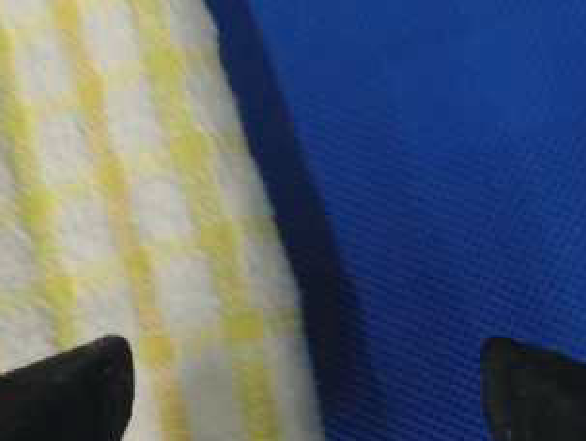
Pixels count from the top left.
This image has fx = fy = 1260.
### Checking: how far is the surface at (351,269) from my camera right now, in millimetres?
191 millimetres

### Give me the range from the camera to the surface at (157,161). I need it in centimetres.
18.9 centimetres

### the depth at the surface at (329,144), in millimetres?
196 millimetres

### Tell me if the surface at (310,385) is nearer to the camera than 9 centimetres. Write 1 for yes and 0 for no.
0

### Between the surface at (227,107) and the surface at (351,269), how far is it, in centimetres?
3.1 centimetres

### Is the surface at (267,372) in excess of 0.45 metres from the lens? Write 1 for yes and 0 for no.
0

